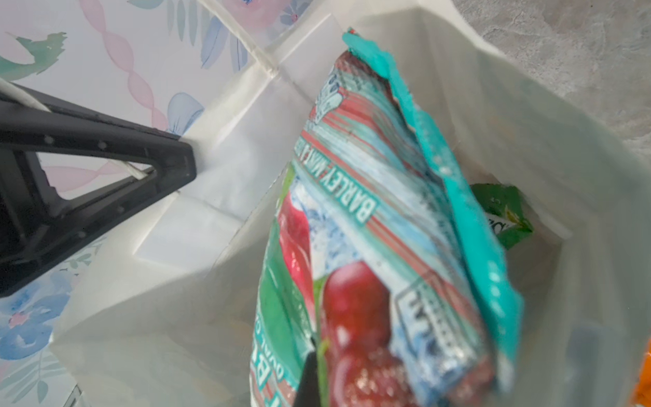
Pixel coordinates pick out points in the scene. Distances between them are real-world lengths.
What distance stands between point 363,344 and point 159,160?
11.3 cm

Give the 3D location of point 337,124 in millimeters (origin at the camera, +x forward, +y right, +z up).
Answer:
(94, 3, 21)

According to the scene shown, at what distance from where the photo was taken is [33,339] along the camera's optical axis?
0.543 m

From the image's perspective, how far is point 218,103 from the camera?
14.7 centimetres

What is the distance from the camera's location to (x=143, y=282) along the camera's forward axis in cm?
16.6

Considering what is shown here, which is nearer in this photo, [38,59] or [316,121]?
[316,121]

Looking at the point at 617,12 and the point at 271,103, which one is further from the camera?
the point at 617,12

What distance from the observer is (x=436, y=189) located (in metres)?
0.076

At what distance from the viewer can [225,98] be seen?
0.480 ft

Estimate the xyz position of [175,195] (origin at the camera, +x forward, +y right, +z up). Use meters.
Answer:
(0.156, -0.065, 0.004)

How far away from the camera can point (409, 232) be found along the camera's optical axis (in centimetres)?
6.9

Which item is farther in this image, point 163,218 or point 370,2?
point 163,218

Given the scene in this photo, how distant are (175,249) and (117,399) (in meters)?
0.058

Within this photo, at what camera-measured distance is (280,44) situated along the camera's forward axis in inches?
5.62

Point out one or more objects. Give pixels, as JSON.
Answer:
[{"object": "green packet", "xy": [506, 212]}]

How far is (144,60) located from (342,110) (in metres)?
0.496

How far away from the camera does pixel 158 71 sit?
19.90 inches

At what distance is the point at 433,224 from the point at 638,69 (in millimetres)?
370
